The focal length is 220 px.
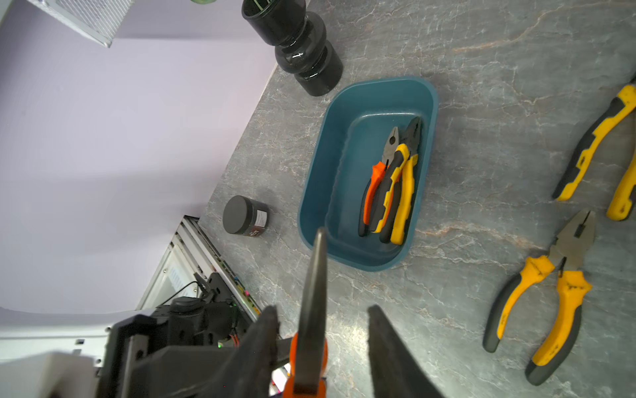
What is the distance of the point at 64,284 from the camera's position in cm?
49.1

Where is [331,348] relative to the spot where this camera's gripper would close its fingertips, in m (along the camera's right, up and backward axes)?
(0.016, -0.160, -0.229)

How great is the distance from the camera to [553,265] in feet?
0.720

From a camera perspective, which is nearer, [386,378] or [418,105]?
[386,378]

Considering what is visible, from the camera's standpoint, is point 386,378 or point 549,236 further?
point 549,236

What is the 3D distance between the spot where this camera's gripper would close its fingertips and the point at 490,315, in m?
0.243

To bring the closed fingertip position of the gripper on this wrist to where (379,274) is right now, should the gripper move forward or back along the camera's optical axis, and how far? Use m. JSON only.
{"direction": "forward", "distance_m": 0.220}

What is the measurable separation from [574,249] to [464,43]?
0.959 feet

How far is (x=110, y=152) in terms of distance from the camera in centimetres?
46.6

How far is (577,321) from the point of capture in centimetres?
20.4

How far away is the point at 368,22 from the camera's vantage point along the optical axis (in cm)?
45.0

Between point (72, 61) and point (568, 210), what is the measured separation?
2.457 ft

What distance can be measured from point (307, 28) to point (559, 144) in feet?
1.225

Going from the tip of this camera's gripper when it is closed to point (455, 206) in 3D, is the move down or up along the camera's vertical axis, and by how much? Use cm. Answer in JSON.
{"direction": "up", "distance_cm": 3.5}

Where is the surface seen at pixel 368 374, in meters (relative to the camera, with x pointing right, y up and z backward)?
(0.064, -0.221, -0.291)

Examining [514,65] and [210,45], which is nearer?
[514,65]

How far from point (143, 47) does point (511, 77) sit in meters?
0.638

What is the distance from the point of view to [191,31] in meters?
0.485

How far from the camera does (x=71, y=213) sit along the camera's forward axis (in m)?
0.458

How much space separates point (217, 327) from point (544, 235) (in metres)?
0.455

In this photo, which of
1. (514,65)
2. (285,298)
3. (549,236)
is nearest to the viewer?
(549,236)

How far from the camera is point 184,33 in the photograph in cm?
48.0

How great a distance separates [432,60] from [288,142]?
0.292m

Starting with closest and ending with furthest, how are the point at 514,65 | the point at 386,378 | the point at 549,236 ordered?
the point at 386,378, the point at 549,236, the point at 514,65

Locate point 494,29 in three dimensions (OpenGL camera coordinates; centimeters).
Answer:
(25.3, 22.1, -32.1)

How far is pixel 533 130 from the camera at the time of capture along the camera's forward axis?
26.8 cm

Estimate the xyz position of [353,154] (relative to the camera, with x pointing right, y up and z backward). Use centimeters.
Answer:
(5.8, 6.2, -38.1)
